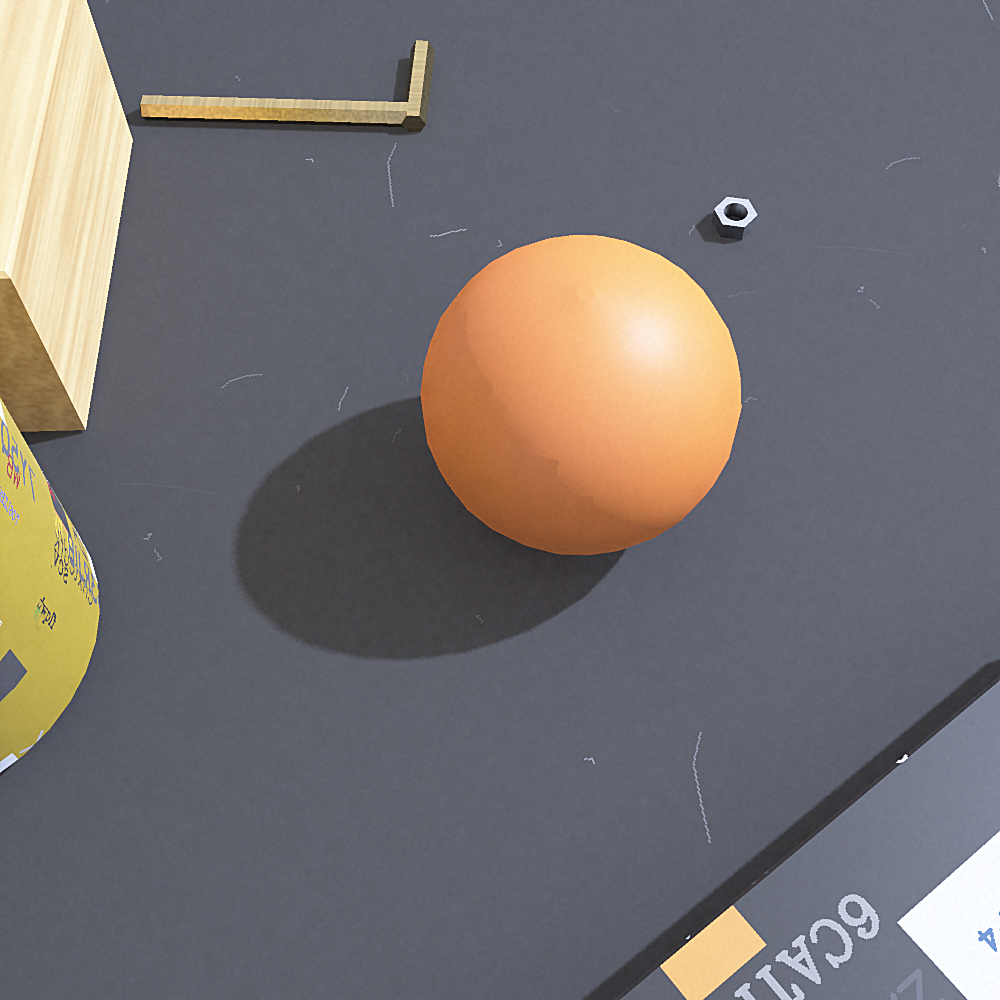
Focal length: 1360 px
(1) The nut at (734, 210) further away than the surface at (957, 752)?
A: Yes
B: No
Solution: A
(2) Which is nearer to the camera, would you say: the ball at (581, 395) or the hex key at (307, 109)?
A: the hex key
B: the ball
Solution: B
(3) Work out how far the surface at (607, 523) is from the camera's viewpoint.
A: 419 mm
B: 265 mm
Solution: B
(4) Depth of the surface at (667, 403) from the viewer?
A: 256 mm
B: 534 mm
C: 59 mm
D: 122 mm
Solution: A
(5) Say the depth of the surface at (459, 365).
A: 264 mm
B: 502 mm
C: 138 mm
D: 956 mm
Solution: A
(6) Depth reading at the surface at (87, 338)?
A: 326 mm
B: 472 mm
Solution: A
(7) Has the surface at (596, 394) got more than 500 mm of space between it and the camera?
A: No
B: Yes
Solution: A
